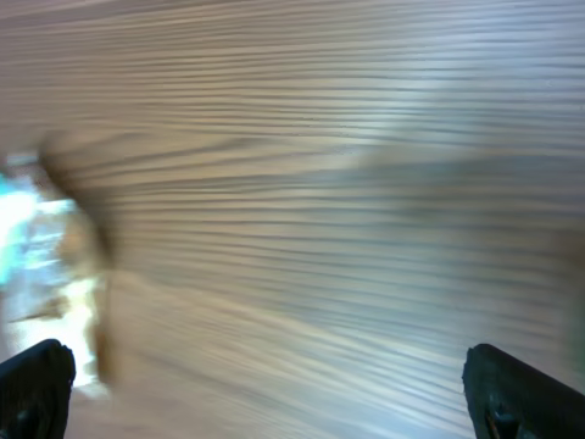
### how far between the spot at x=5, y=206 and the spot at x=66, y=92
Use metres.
Approximately 0.132 m.

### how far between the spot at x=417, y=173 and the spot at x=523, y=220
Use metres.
Approximately 0.057 m.

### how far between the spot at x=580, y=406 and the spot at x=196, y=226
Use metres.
Approximately 0.259 m.

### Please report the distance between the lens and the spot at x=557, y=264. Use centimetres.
Approximately 20.4 cm.

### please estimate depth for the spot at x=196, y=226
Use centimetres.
Approximately 29.4 cm.

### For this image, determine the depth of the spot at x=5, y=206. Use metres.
Approximately 0.360 m.

